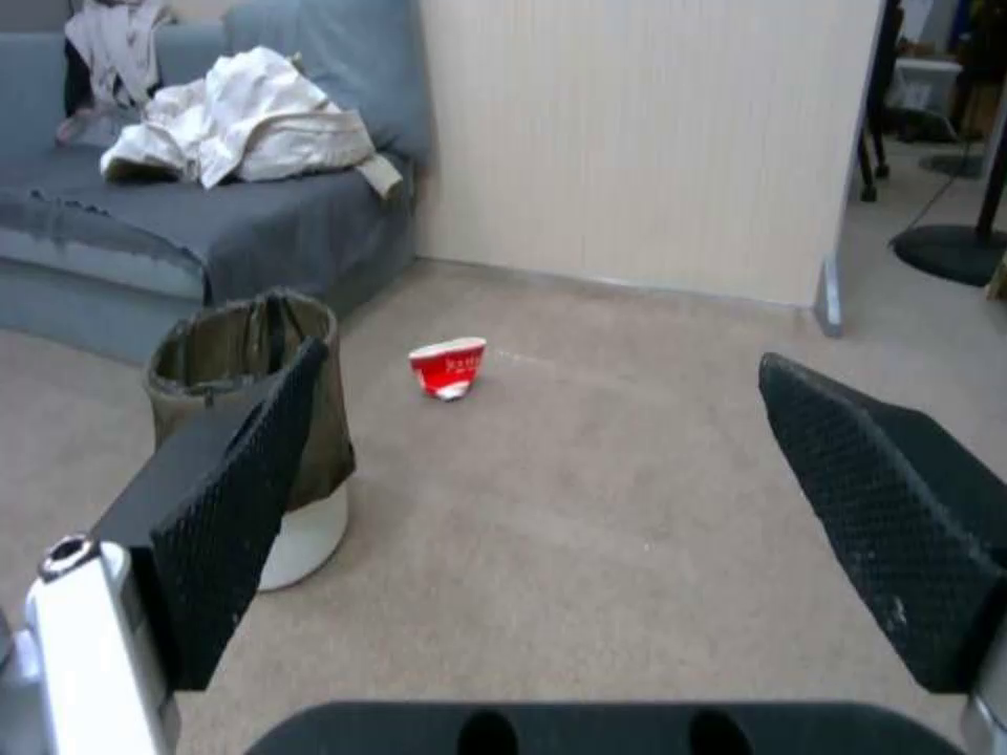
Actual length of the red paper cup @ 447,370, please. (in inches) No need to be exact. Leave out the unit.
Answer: 5
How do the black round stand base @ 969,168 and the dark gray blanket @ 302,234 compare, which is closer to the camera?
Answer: dark gray blanket
